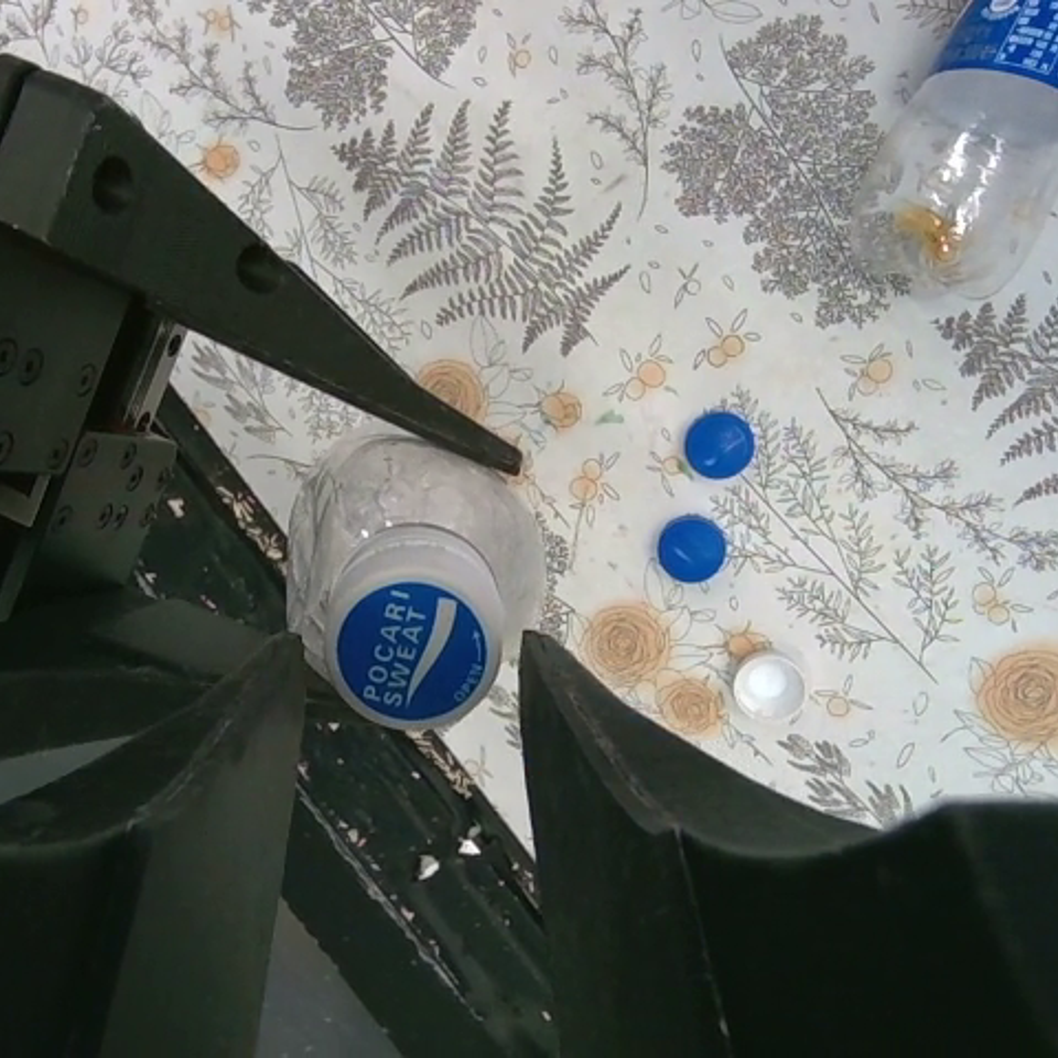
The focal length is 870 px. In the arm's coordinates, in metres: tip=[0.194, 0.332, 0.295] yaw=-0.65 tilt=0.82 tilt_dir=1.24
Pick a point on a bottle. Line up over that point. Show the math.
Bottle: at (415, 578)
Going straight down, the gripper lands at: (411, 649)
Offset right in the image: about 0.003 m
Offset up in the image: about 0.014 m
Image right, in the arm's axes = (cos(yaw), sin(yaw)) = (cos(-0.65), sin(-0.65)) = (0.796, -0.605)
Image up, in the arm's axes = (-sin(yaw), cos(yaw)) = (0.605, 0.796)
Move = offset right * image right + offset up * image up = 0.003 * (0.796, -0.605) + 0.014 * (0.605, 0.796) = (0.011, 0.009) m
Goal = tip + move = (0.194, 0.332) + (0.011, 0.009) = (0.205, 0.341) m
Distance to move = sqrt(0.011^2 + 0.009^2) = 0.014 m
Lined up before moving (within 0.02 m)? 0.014 < 0.02, so yes
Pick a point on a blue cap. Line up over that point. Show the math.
Blue cap: at (719, 446)
Going straight down, the gripper lands at: (411, 649)
Offset right in the image: about 0.050 m
Offset up in the image: about 0.035 m
Image right, in the arm's axes = (cos(yaw), sin(yaw)) = (cos(-0.65), sin(-0.65)) = (0.796, -0.605)
Image up, in the arm's axes = (-sin(yaw), cos(yaw)) = (0.605, 0.796)
Move = offset right * image right + offset up * image up = 0.050 * (0.796, -0.605) + 0.035 * (0.605, 0.796) = (0.061, -0.002) m
Goal = tip + move = (0.194, 0.332) + (0.061, -0.002) = (0.255, 0.330) m
Distance to move = sqrt(0.061^2 + (-0.002)^2) = 0.061 m
Lined up before moving (within 0.02 m)? 0.061 >= 0.02, so no
